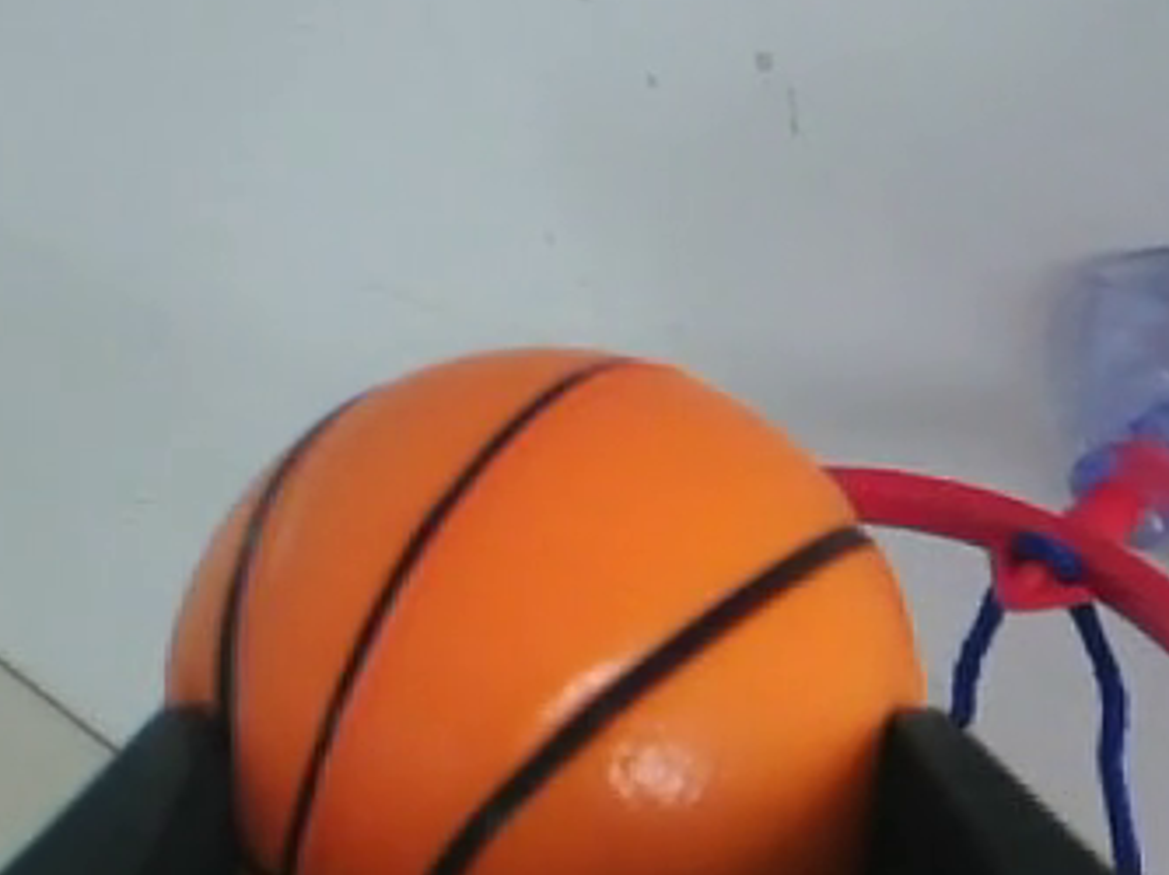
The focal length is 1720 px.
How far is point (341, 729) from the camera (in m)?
0.107
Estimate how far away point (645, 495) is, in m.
0.113
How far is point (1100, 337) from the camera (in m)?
0.192
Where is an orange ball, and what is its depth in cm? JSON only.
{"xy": [551, 649], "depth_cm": 10.6}
